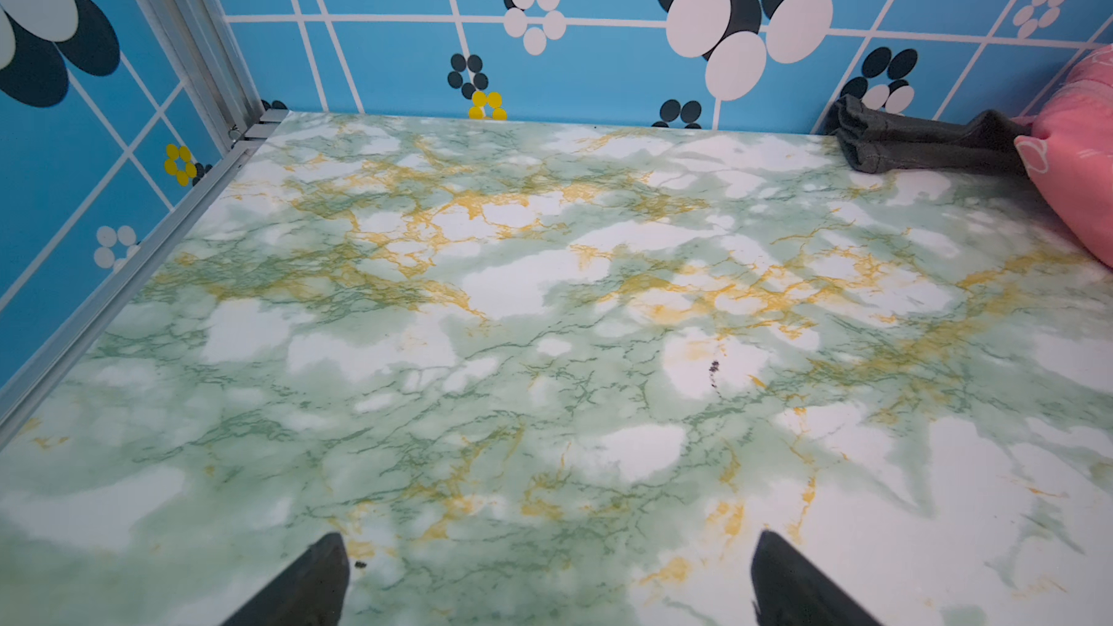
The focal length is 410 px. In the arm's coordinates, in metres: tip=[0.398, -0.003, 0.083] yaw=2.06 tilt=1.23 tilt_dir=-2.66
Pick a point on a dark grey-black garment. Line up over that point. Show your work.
Dark grey-black garment: at (885, 141)
Spot straight below the gripper: (535, 620)
Gap right in the picture ≈ 0.289 m
Gap up in the picture ≈ 0.309 m
Picture right, in the arm's axes = (cos(yaw), sin(yaw)) = (cos(2.06), sin(2.06)) = (-0.470, 0.883)
Picture up, in the arm's axes = (-sin(yaw), cos(yaw)) = (-0.883, -0.470)
Move = gap right × picture right + gap up × picture up = 0.289 × (-0.470, 0.883) + 0.309 × (-0.883, -0.470) = (-0.409, 0.110) m
Target = tip + move = (0.398, -0.003) + (-0.409, 0.110) = (-0.011, 0.107) m
Distance to move = √((-0.409)² + 0.110²) = 0.424 m
Lined up before the move (within 0.02 m)? 0.424 ≥ 0.02, so no
